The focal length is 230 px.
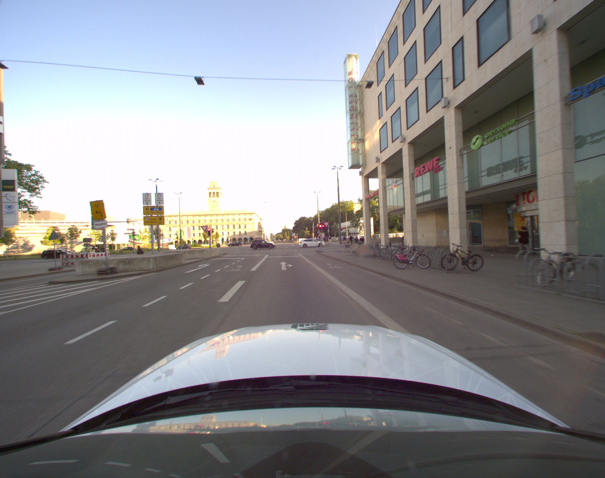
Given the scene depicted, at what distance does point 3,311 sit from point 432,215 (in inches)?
1165

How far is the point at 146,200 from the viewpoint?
17.1 m

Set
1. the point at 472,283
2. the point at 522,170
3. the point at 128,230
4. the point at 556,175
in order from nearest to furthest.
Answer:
the point at 472,283 < the point at 556,175 < the point at 522,170 < the point at 128,230

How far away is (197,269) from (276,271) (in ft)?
16.4

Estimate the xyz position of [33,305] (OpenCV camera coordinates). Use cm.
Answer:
(-704, 173, 585)

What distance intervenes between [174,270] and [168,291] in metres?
5.87

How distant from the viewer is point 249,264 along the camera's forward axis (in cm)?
1529

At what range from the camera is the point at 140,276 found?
34.3 ft

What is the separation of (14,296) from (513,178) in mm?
23592

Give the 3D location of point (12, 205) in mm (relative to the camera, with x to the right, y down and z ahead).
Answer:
(-27055, -2946, 20811)

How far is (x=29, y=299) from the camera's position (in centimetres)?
678

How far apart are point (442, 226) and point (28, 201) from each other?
50.1 meters

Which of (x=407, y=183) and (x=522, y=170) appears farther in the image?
(x=407, y=183)

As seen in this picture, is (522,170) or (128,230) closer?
(522,170)

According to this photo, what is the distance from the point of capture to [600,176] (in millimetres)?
9978

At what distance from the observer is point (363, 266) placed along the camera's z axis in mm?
11586

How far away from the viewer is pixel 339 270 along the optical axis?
11.1m

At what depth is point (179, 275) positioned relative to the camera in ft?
34.6

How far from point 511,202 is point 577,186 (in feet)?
37.8

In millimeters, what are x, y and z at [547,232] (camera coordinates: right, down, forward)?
(9810, -218, 9204)

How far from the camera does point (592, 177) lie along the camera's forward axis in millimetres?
10242

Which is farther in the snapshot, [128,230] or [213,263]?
[128,230]

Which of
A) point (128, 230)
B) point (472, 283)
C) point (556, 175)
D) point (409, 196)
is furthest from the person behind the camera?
point (128, 230)
